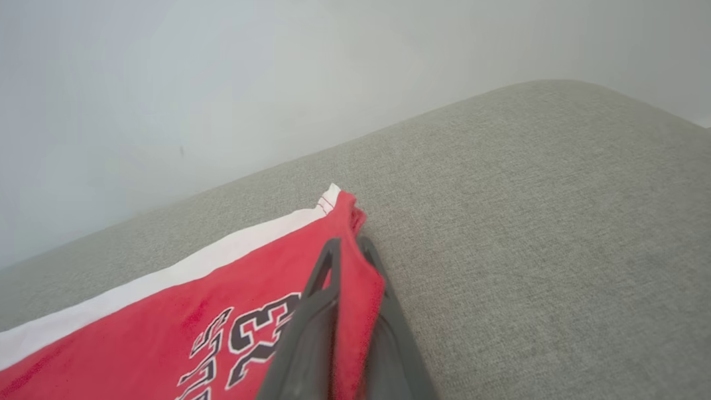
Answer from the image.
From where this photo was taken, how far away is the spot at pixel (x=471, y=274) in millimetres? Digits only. 170
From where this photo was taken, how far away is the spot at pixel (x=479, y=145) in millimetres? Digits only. 280
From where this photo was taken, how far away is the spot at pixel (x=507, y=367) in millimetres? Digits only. 127
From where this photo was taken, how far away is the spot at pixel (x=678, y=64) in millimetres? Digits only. 491
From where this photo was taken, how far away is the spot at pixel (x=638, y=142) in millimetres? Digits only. 229
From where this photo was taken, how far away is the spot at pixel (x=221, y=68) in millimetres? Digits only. 419
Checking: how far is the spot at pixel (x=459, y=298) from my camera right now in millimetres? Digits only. 160
